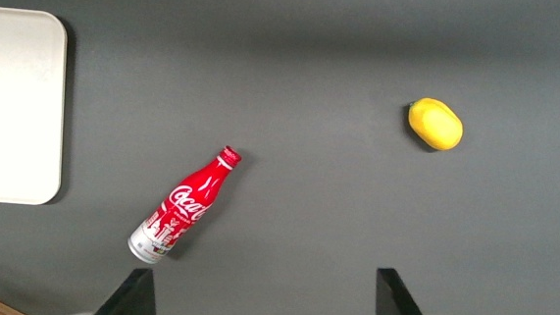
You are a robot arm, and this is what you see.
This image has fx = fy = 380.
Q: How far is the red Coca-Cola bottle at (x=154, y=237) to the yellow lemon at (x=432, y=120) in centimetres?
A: Approximately 40.3 centimetres.
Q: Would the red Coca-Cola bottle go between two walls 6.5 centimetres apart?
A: Yes.
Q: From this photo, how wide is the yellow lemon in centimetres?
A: Approximately 5.5 centimetres.
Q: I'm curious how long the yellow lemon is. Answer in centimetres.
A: Approximately 7.9 centimetres.
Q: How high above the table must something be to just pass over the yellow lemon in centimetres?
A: Approximately 4.7 centimetres.
